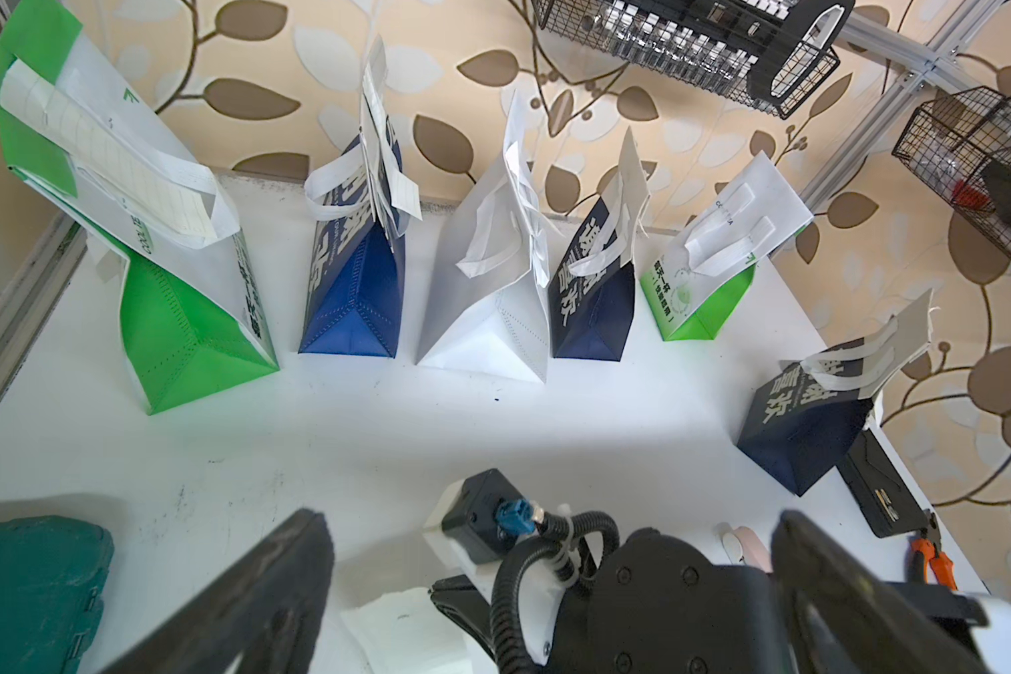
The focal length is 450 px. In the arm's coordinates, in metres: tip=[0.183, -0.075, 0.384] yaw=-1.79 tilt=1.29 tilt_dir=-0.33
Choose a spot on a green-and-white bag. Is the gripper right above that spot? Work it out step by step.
Green-and-white bag: pixel (86, 140)
Going straight down, the gripper lands: below the picture
Error right in the picture ~ -0.282 m
Error up in the picture ~ 0.255 m
Picture right, in the arm's axes = (cos(yaw), sin(yaw)) = (cos(-1.79), sin(-1.79)) = (-0.217, -0.976)
Picture up, in the arm's axes = (-sin(yaw), cos(yaw)) = (0.976, -0.217)
Move = error right * picture right + error up * picture up = -0.282 * (-0.217, -0.976) + 0.255 * (0.976, -0.217) = (0.310, 0.220) m
New position = tip + move = (0.183, -0.075) + (0.310, 0.220) = (0.493, 0.145) m
Length of the move = sqrt(0.310**2 + 0.220**2) = 0.380 m
Lined up (within 0.02 m)? 0.380 >= 0.02, so no
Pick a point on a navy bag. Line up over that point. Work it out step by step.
Navy bag: pixel (593, 285)
Going straight down, the gripper lands: below the picture
Error right in the picture ~ 0.147 m
Error up in the picture ~ 0.345 m
Picture right, in the arm's axes = (cos(yaw), sin(yaw)) = (cos(-1.79), sin(-1.79)) = (-0.217, -0.976)
Picture up, in the arm's axes = (-sin(yaw), cos(yaw)) = (0.976, -0.217)
Move = error right * picture right + error up * picture up = 0.147 * (-0.217, -0.976) + 0.345 * (0.976, -0.217) = (0.305, -0.218) m
New position = tip + move = (0.183, -0.075) + (0.305, -0.218) = (0.488, -0.293) m
Length of the move = sqrt(0.305**2 + (-0.218)**2) = 0.375 m
Lined up already (within 0.02 m)? 0.375 >= 0.02, so no
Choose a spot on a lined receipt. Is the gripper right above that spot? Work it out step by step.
Lined receipt: pixel (166, 204)
Going straight down, the gripper lands: below the picture
Error right in the picture ~ -0.249 m
Error up in the picture ~ 0.267 m
Picture right, in the arm's axes = (cos(yaw), sin(yaw)) = (cos(-1.79), sin(-1.79)) = (-0.217, -0.976)
Picture up, in the arm's axes = (-sin(yaw), cos(yaw)) = (0.976, -0.217)
Move = error right * picture right + error up * picture up = -0.249 * (-0.217, -0.976) + 0.267 * (0.976, -0.217) = (0.315, 0.185) m
New position = tip + move = (0.183, -0.075) + (0.315, 0.185) = (0.498, 0.110) m
Length of the move = sqrt(0.315**2 + 0.185**2) = 0.365 m
Lined up (within 0.02 m)? 0.365 >= 0.02, so no
